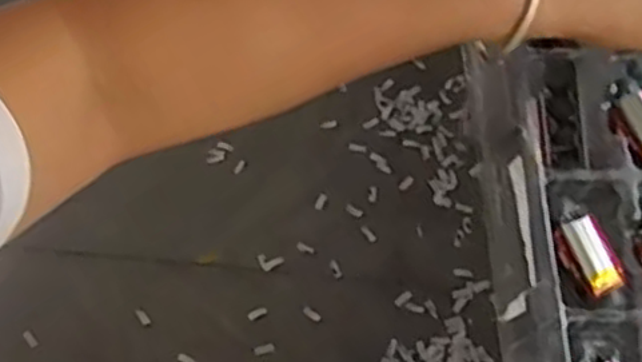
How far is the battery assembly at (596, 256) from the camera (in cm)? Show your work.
Edges: (573, 218), (608, 293)
Real span ≈ 3.9 cm
Span in pixels = √((608 − 573)² + (293 − 218)²) = 83 px
Focal length ≈ 810 px
Depth = focal length × real span ÷ span in pixels = 810 × 3.9 ÷ 83 = 38.1 cm
